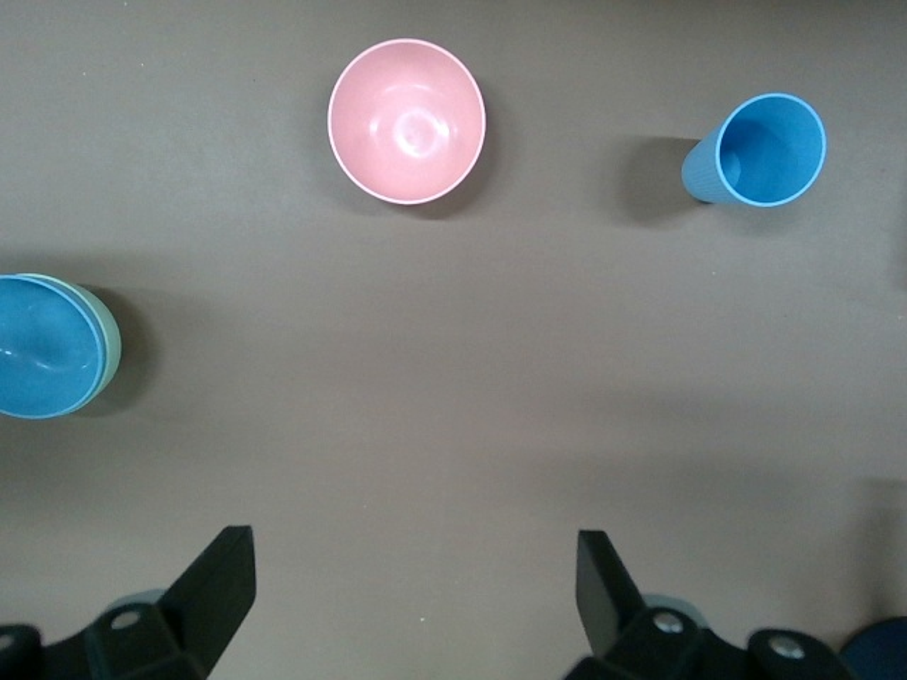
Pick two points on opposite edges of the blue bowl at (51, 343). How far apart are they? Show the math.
Physical span ≈ 12.2 cm
Edge pixels: (53, 286), (53, 415)
Span in the image = 415 − 286 = 129 px
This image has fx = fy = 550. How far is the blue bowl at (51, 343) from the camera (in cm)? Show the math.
Distance = focal length × physical span / span in the image = 550 × 12.2 / 129 = 52.0 cm
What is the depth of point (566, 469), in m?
0.556
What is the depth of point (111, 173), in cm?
53.0
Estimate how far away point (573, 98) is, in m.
0.508
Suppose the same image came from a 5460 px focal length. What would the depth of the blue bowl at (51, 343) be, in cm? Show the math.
Distance = focal length × physical span / span in the image = 5460 × 12.2 / 129 = 516.4 cm
